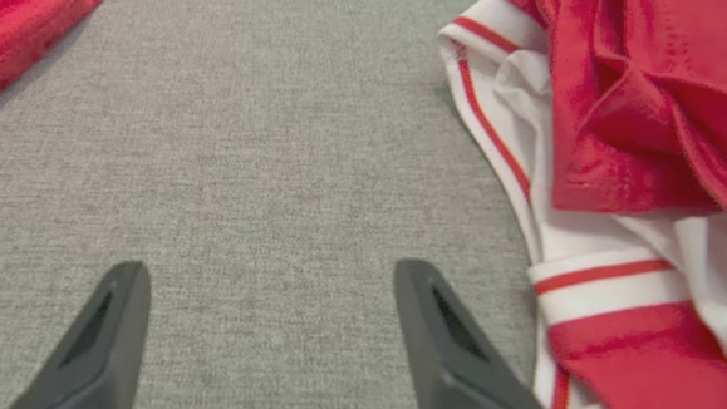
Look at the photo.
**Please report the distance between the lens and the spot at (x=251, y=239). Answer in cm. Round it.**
~17 centimeters

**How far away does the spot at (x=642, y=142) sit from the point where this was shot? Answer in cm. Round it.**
~16 centimeters

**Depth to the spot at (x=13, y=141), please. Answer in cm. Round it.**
~19 centimeters

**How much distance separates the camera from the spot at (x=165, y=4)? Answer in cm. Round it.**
~27 centimeters

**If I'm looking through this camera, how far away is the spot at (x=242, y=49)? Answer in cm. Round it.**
~24 centimeters

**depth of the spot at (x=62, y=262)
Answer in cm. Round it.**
~16 centimeters

